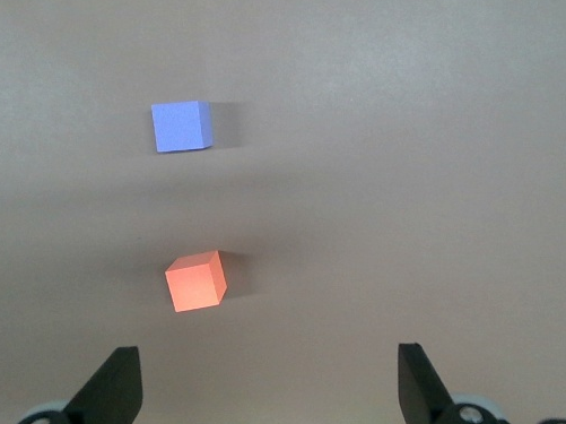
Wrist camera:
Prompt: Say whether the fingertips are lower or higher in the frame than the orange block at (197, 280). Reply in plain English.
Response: The fingertips are lower in the frame.

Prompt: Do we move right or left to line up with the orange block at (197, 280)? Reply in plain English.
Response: To line up with the orange block at (197, 280), the gripper must shift left.

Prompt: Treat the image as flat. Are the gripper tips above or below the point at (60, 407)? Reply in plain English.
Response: In the image, the gripper tips are above the point at (60, 407).

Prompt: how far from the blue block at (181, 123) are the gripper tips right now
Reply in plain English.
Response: Distance from the fingertips to the blue block at (181, 123): 42.6 cm.

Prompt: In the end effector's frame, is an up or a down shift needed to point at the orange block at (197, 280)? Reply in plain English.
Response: To aim directly at the orange block at (197, 280), the end effector must shift, in its own frame, down.

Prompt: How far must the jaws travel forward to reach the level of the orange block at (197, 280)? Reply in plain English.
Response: Projected onto the approach axis, the distance from the fingertips to the orange block at (197, 280) comes to 41.4 cm.

